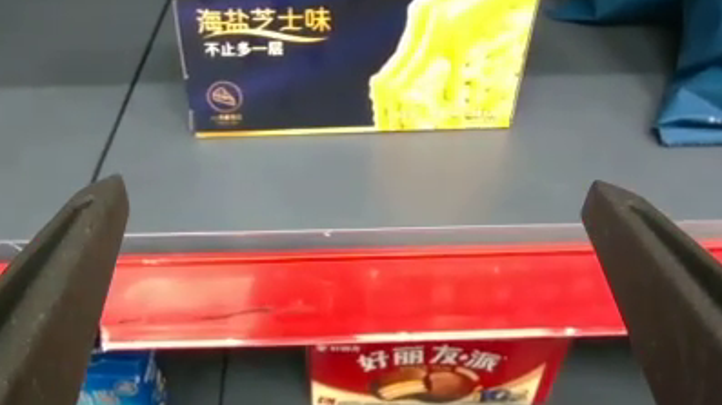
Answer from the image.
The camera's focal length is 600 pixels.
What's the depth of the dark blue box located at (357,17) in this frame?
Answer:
About 0.273 m
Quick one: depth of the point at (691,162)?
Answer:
About 0.299 m
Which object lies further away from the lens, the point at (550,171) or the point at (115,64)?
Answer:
The point at (115,64)
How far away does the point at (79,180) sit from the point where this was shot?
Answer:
About 0.273 m
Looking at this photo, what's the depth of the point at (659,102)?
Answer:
About 0.343 m
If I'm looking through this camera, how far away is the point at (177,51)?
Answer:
About 0.387 m
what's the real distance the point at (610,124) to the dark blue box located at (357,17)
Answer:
About 0.149 m
